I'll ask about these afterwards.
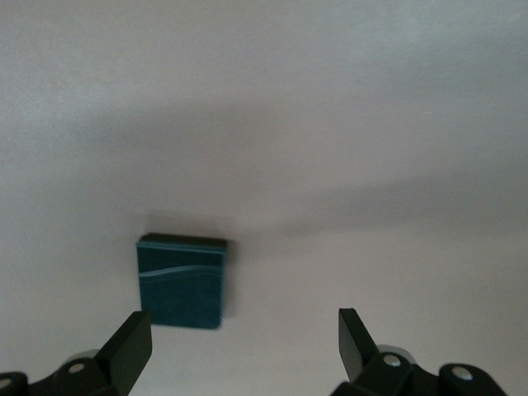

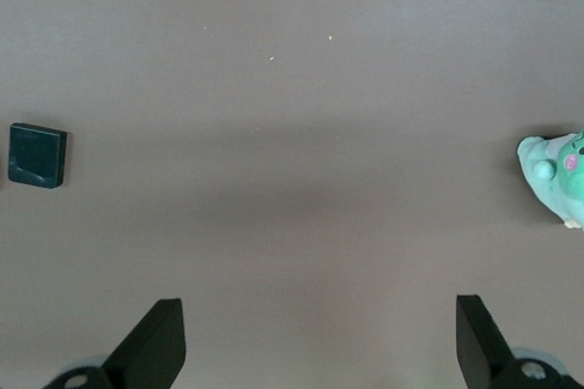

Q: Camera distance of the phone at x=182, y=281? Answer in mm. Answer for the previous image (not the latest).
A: Around 260 mm
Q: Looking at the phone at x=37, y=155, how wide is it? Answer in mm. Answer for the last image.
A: Around 80 mm
